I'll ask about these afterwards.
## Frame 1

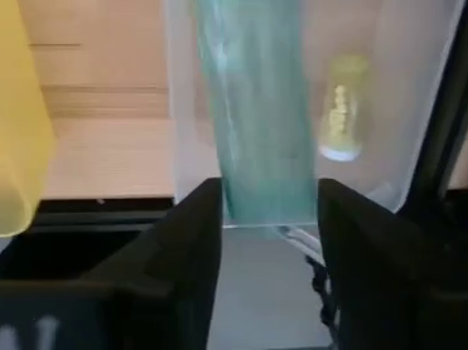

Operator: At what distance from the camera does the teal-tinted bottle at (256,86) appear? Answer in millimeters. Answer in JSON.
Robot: {"estimate_mm": 87}
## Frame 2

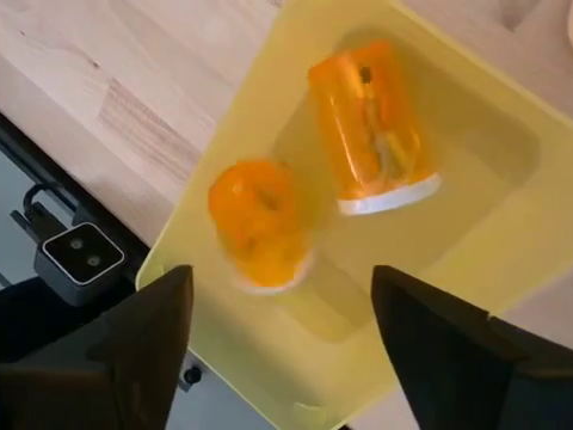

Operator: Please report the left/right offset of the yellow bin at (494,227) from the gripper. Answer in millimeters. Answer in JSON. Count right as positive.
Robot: {"right_mm": 107}
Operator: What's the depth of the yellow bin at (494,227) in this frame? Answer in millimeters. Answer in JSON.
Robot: {"estimate_mm": 188}
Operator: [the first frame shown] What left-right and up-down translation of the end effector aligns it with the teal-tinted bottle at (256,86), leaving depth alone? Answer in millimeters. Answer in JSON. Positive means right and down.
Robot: {"right_mm": -6, "down_mm": -33}
